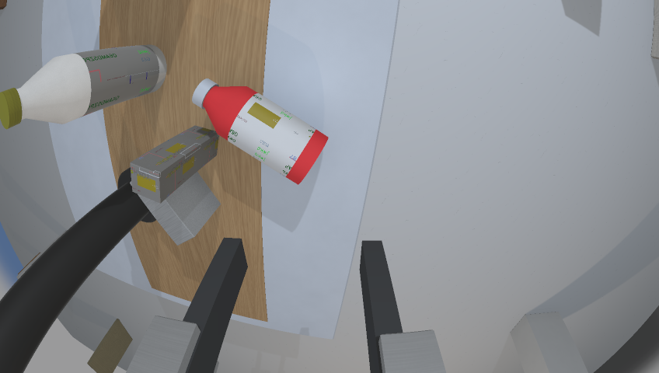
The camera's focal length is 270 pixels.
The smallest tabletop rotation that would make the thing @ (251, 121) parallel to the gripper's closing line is 33 deg.
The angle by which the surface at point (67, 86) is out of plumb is 25 deg.
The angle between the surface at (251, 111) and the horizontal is 40 deg.
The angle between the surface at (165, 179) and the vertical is 0 deg.
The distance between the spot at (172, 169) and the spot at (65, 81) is 0.129 m.
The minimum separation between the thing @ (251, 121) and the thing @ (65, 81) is 0.069 m.
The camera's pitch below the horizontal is 63 deg.
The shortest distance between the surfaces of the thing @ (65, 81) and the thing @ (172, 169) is 0.071 m.
